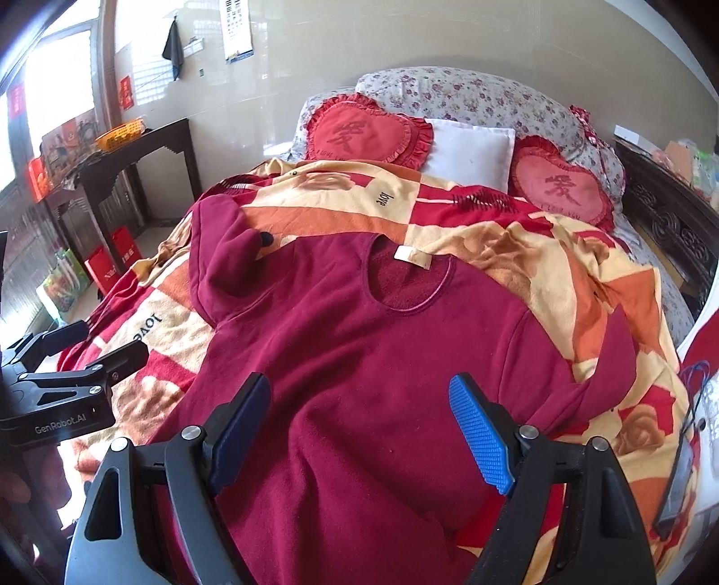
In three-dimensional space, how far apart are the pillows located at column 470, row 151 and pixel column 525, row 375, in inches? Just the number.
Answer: 28
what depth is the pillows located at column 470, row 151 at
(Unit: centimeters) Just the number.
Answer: 70
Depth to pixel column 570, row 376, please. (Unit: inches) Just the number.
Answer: 9
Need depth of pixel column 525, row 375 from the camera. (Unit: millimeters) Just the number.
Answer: 249
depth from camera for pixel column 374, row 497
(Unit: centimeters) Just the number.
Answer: 17
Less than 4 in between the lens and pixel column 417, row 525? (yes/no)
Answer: no
